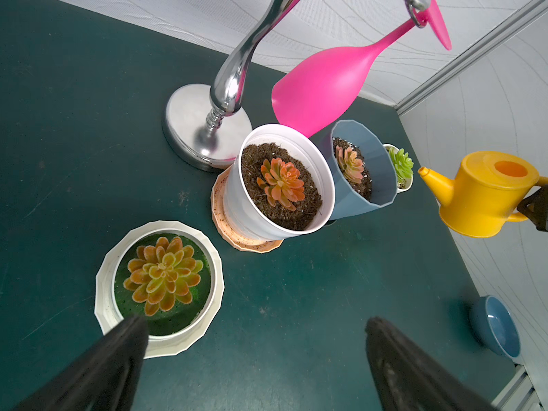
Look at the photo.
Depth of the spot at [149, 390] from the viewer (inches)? I'd estimate 9.0 inches.
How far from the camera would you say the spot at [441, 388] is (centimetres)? Its depth is about 6.8 centimetres.
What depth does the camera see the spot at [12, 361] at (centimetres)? About 18.6 centimetres from the camera.
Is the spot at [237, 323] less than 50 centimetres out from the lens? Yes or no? yes
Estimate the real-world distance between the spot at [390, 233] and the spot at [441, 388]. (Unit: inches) About 20.2 inches, straight-line.
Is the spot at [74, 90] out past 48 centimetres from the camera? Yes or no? no
